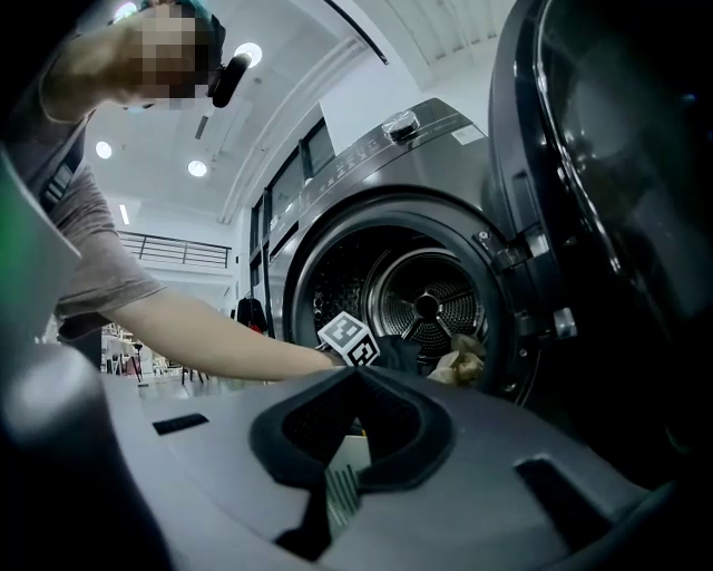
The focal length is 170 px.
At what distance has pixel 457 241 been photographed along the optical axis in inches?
7.48

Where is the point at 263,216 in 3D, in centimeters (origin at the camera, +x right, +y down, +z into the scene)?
(-228.7, -163.4, 367.5)

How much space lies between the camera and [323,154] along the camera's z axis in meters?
2.61

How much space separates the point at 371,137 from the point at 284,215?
30.9 cm

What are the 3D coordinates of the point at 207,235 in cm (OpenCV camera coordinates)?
(-457.3, -145.8, 407.2)

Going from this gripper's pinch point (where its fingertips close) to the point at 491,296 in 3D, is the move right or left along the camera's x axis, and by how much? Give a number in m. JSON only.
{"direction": "right", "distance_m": 0.164}

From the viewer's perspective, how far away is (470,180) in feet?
0.56

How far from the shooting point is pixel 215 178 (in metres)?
3.29

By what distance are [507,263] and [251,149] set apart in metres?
4.90

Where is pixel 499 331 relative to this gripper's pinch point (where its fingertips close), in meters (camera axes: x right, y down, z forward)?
(0.172, 0.003, 0.048)

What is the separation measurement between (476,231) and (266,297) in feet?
11.84

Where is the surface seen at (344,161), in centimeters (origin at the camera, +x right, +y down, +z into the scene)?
(-2.4, -25.2, 30.1)

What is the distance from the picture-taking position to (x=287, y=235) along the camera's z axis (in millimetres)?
406

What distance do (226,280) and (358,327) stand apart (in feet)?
17.68

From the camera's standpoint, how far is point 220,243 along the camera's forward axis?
4.32 m

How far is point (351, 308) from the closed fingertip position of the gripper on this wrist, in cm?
61.4

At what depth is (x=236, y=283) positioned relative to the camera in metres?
3.79

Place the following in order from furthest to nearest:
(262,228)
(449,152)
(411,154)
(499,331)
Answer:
1. (262,228)
2. (411,154)
3. (449,152)
4. (499,331)

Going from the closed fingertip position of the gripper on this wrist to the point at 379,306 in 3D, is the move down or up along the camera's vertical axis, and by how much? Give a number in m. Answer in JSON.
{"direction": "down", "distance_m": 0.054}

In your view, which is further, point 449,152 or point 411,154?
point 411,154

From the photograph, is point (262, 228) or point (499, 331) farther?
point (262, 228)

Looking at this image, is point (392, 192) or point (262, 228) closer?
point (392, 192)

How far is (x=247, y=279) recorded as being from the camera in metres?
3.81

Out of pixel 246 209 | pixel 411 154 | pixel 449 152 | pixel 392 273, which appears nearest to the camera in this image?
pixel 449 152

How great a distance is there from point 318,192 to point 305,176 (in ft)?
10.13

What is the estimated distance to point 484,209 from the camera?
16.1 cm

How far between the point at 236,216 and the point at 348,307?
6054mm
